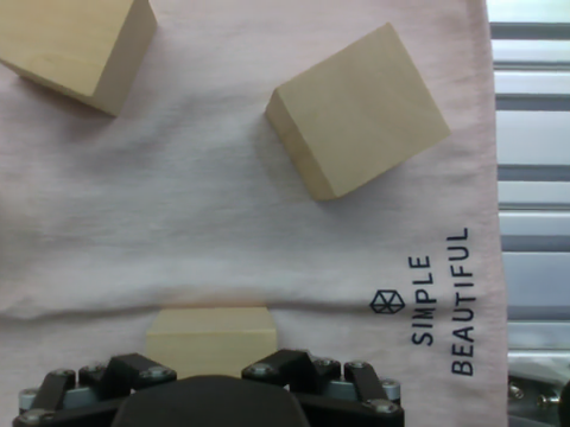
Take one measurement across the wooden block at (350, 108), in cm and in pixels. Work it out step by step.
Physical span ≈ 5.7 cm
Endpoints: (323, 60), (385, 170)
Span in pixels = sqrt((385 - 323)^2 + (170 - 60)^2) = 126 px
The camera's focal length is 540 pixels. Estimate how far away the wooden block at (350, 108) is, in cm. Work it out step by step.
Distance = focal length * physical span / span in pixels = 540 * 5.7 / 126 = 24.4 cm
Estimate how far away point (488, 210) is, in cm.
29.7
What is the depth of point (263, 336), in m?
0.248
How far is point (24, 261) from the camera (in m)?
0.303
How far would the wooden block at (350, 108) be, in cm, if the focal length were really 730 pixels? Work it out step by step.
Distance = focal length * physical span / span in pixels = 730 * 5.7 / 126 = 33.0 cm
